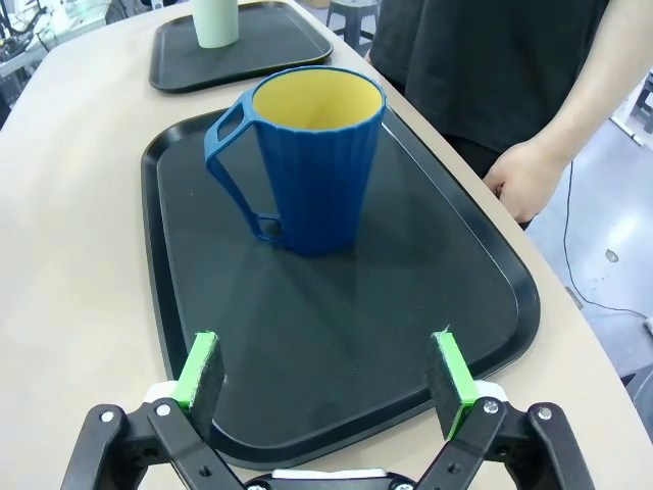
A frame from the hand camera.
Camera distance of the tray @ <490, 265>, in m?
about 0.276 meters
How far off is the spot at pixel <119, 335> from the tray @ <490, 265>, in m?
about 0.289 meters
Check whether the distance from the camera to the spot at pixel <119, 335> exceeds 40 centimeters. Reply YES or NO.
NO
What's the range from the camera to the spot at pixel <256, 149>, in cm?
about 34.9 centimeters
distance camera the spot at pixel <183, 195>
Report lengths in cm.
about 31.3 centimeters
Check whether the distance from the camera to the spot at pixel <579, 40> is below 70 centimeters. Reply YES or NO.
YES
